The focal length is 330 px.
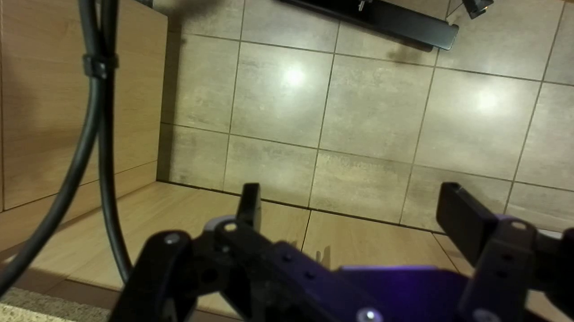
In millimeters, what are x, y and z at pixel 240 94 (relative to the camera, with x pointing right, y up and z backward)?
(-174, 251, -1244)

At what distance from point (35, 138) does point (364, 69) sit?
3.181 feet

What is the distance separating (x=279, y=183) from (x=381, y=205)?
39.7cm

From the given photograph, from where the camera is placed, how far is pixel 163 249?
0.10 meters

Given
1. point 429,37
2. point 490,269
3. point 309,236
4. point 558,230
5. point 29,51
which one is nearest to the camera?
point 490,269

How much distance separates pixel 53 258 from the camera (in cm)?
65.6

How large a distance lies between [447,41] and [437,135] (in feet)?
1.04

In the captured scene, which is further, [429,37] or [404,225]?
[404,225]

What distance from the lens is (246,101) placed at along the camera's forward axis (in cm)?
124.6

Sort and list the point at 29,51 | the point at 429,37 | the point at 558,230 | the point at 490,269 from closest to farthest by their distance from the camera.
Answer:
1. the point at 490,269
2. the point at 29,51
3. the point at 429,37
4. the point at 558,230

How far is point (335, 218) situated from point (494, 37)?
80.3cm

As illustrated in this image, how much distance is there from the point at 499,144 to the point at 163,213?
1.14 metres

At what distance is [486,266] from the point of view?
8.8 centimetres

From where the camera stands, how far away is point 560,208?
1.16 m

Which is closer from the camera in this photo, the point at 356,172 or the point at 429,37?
the point at 429,37

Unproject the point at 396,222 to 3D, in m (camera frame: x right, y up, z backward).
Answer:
(0.417, -0.234, -1.248)

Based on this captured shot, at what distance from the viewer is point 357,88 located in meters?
1.18

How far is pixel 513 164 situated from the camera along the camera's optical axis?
1.16 metres

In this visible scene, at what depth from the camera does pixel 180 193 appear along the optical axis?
1.13 metres

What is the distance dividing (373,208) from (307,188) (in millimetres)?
259

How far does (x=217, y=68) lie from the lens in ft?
4.07

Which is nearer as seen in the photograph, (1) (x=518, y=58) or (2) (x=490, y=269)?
(2) (x=490, y=269)

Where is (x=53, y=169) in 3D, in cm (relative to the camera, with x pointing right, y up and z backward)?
(-52.8, -1.9, -75.0)
